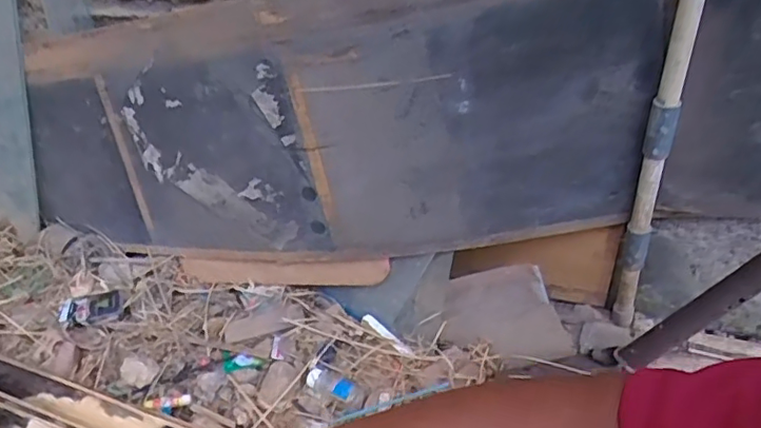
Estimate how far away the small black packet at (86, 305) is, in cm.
109.0
